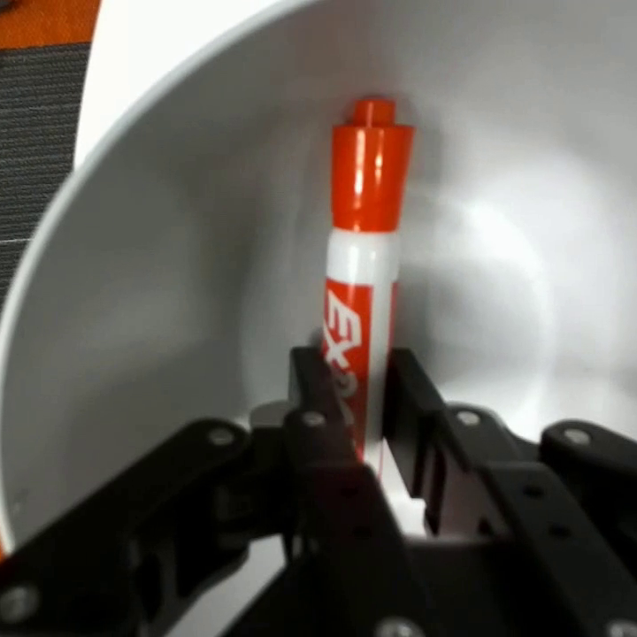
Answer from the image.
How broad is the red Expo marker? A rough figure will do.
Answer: 16 mm
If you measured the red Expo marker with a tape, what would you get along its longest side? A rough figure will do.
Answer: 69 mm
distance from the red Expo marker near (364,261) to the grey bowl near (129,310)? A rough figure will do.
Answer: 53 mm
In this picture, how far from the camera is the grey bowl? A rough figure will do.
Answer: 134 mm
